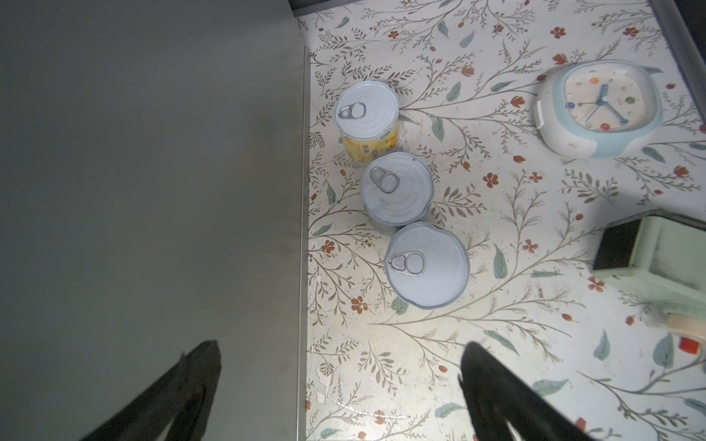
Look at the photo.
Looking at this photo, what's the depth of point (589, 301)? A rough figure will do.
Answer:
242 mm.
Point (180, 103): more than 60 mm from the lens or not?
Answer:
Yes.
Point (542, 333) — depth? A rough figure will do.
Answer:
244 mm.
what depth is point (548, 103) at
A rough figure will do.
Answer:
271 mm.
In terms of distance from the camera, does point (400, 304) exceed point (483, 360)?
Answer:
Yes.
